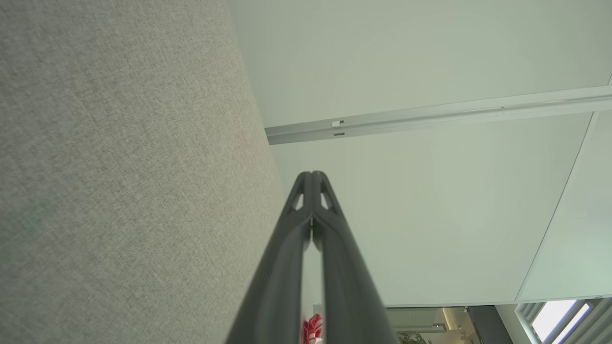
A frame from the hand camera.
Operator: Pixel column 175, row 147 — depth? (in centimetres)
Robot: Roughly 19cm.
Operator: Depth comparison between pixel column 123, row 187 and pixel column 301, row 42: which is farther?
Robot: Pixel column 301, row 42.
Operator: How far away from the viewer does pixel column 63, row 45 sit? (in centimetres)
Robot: Roughly 11cm.
